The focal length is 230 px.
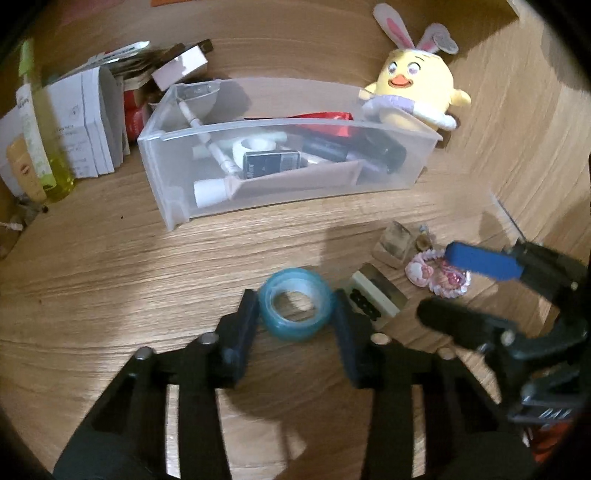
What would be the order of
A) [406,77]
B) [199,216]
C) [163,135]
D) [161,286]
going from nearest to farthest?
[163,135] < [161,286] < [199,216] < [406,77]

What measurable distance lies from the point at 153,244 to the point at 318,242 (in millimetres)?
125

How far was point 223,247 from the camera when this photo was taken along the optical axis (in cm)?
15.3

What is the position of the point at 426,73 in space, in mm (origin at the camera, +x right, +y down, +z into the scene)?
(212, -267, 248)

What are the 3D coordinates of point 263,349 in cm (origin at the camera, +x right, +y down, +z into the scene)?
(-1.7, 6.0, 11.2)

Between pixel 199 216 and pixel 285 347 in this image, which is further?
pixel 199 216

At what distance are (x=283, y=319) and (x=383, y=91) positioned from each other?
1.313 feet

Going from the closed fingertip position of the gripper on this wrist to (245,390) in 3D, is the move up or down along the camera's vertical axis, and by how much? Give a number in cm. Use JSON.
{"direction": "down", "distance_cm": 4.3}

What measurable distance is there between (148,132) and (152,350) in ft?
0.375

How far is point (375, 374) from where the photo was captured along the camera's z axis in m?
0.064

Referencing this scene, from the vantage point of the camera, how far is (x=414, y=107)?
0.266m

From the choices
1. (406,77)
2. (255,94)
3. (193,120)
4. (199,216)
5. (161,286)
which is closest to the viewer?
(161,286)

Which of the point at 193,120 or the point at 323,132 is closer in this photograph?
the point at 323,132

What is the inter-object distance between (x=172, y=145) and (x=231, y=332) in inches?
4.13

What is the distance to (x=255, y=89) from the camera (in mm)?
231

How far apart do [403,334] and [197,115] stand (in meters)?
0.303

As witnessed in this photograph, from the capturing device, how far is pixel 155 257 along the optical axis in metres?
0.139

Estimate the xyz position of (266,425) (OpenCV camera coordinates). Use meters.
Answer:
(-0.014, 0.093, 0.084)

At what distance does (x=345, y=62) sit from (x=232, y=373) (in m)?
0.477

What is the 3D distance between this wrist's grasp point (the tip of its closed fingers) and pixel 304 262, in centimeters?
3.1

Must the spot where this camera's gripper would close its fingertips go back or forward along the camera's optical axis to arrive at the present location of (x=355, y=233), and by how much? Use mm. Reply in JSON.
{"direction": "forward", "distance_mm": 47}

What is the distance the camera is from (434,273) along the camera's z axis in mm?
160

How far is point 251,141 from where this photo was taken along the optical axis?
13.1cm

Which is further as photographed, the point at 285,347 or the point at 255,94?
the point at 255,94

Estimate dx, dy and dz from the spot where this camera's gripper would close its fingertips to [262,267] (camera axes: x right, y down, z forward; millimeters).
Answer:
(-21, -16, 16)

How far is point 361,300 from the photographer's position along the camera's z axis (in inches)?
4.70

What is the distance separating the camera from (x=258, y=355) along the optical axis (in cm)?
11.0
